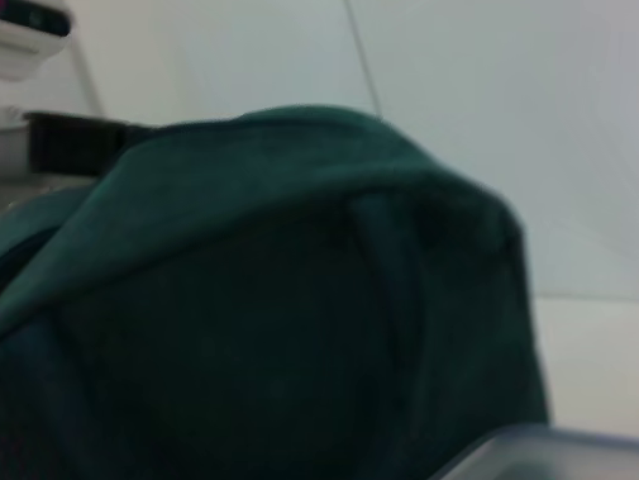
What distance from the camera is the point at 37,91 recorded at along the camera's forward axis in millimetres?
1325

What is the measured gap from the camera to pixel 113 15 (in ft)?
3.815

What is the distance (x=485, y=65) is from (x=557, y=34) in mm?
70

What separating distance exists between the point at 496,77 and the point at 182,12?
509 mm

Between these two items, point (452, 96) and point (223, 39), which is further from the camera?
point (223, 39)

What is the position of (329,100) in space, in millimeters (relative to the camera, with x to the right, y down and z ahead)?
(10, -143, 789)

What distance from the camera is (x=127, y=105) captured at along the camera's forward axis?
125.0 centimetres

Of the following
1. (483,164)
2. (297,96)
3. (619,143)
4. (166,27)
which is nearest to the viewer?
(619,143)

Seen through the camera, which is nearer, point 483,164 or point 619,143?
point 619,143

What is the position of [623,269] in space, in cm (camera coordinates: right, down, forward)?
(22.4, 2.2, 56.9)

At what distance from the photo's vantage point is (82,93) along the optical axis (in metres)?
1.354

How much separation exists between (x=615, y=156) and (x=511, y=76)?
0.331ft

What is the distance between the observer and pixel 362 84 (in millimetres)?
736

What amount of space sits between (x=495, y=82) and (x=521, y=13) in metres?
0.059

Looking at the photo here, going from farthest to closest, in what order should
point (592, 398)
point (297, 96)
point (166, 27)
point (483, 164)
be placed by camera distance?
point (166, 27) → point (297, 96) → point (483, 164) → point (592, 398)

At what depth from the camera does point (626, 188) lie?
54.4 centimetres

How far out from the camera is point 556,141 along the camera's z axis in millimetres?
576

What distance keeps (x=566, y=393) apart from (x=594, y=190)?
17.1 cm

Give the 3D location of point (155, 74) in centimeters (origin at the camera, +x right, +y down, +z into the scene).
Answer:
(-23.6, -23.8, 111.2)

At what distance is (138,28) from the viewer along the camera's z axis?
3.621 ft

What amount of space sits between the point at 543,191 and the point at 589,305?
0.095m

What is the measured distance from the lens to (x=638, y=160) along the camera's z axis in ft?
1.740

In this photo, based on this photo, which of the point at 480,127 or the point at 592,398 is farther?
the point at 480,127
